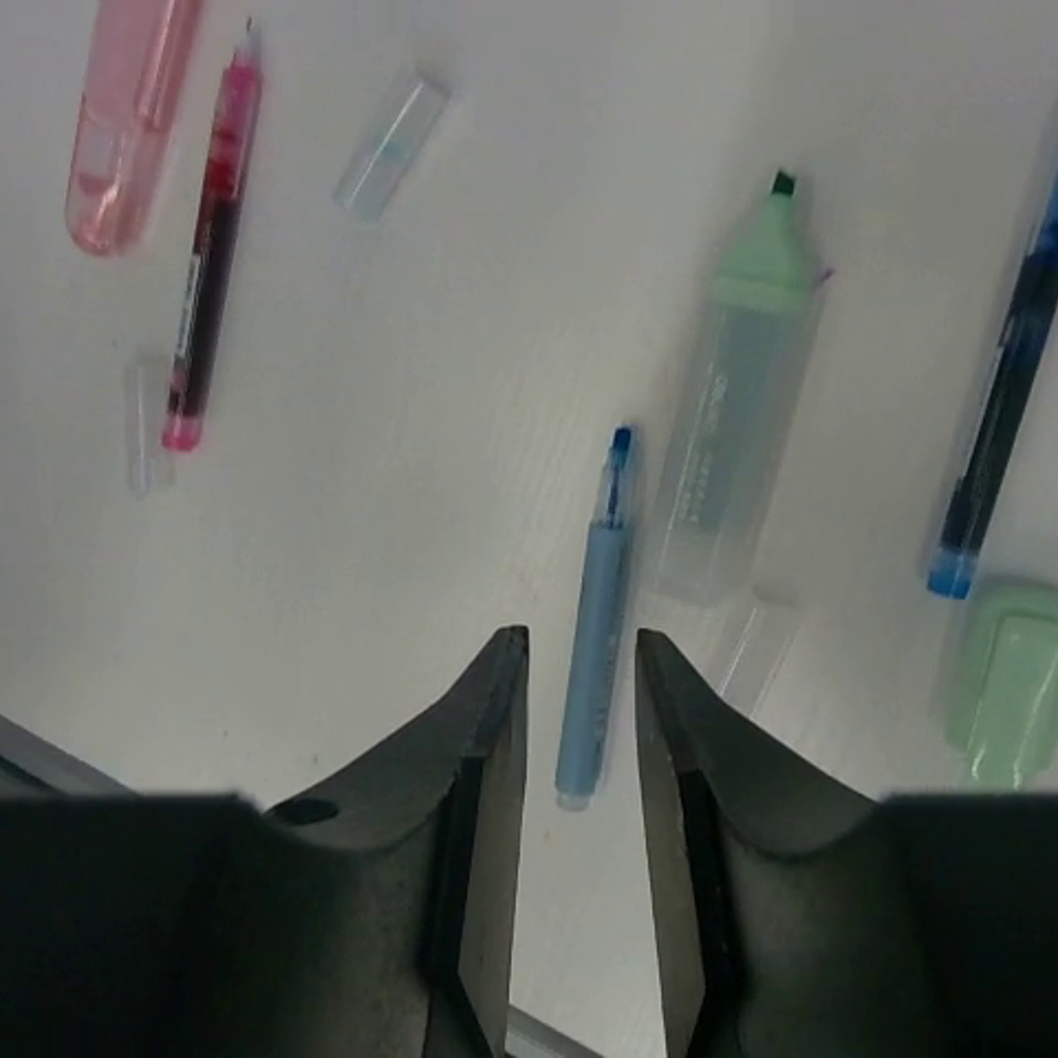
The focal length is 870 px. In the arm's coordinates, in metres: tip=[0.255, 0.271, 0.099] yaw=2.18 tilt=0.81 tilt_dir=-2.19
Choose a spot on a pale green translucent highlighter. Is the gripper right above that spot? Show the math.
Pale green translucent highlighter: pixel (1026, 638)
Going straight down, the gripper lands at: (679, 584)
Offset right in the image ≈ 0.079 m
Offset up in the image ≈ -0.009 m
Image right, in the arm's axes = (cos(yaw), sin(yaw)) = (cos(2.18), sin(2.18)) = (-0.572, 0.820)
Image up, in the arm's axes = (-sin(yaw), cos(yaw)) = (-0.820, -0.572)
Move = offset right * image right + offset up * image up = 0.079 * (-0.572, 0.820) + (-0.009) * (-0.820, -0.572) = (-0.038, 0.070) m
Target = tip + move = (0.255, 0.271) + (-0.038, 0.070) = (0.217, 0.341) m
Distance to move = sqrt((-0.038)^2 + 0.070^2) = 0.080 m
Lined up (within 0.02 m)? 0.080 >= 0.02, so no
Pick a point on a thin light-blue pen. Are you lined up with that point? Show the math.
Thin light-blue pen: pixel (609, 534)
Going straight down, the gripper lands at: (679, 584)
Offset right in the image ≈ -0.019 m
Offset up in the image ≈ 0.011 m
Image right, in the arm's axes = (cos(yaw), sin(yaw)) = (cos(2.18), sin(2.18)) = (-0.572, 0.820)
Image up, in the arm's axes = (-sin(yaw), cos(yaw)) = (-0.820, -0.572)
Move = offset right * image right + offset up * image up = -0.019 * (-0.572, 0.820) + 0.011 * (-0.820, -0.572) = (0.002, -0.022) m
Target = tip + move = (0.255, 0.271) + (0.002, -0.022) = (0.257, 0.249) m
Distance to move = sqrt(0.002^2 + (-0.022)^2) = 0.022 m
Lined up (within 0.02 m)? 0.022 >= 0.02, so no
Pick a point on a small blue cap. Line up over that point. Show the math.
Small blue cap: pixel (951, 571)
Going straight down, the gripper lands at: (679, 584)
Offset right in the image ≈ 0.064 m
Offset up in the image ≈ 0.004 m
Image right, in the arm's axes = (cos(yaw), sin(yaw)) = (cos(2.18), sin(2.18)) = (-0.572, 0.820)
Image up, in the arm's axes = (-sin(yaw), cos(yaw)) = (-0.820, -0.572)
Move = offset right * image right + offset up * image up = 0.064 * (-0.572, 0.820) + 0.004 * (-0.820, -0.572) = (-0.040, 0.050) m
Target = tip + move = (0.255, 0.271) + (-0.040, 0.050) = (0.215, 0.321) m
Distance to move = sqrt((-0.040)^2 + 0.050^2) = 0.064 m
Lined up already (within 0.02 m)? 0.064 >= 0.02, so no
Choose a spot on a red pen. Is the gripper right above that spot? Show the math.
Red pen: pixel (236, 109)
Going straight down, the gripper lands at: (679, 584)
Offset right in the image ≈ -0.125 m
Offset up in the image ≈ 0.129 m
Image right, in the arm's axes = (cos(yaw), sin(yaw)) = (cos(2.18), sin(2.18)) = (-0.572, 0.820)
Image up, in the arm's axes = (-sin(yaw), cos(yaw)) = (-0.820, -0.572)
Move = offset right * image right + offset up * image up = -0.125 * (-0.572, 0.820) + 0.129 * (-0.820, -0.572) = (-0.034, -0.176) m
Target = tip + move = (0.255, 0.271) + (-0.034, -0.176) = (0.221, 0.095) m
Distance to move = sqrt((-0.034)^2 + (-0.176)^2) = 0.179 m
Lined up (within 0.02 m)? 0.179 >= 0.02, so no
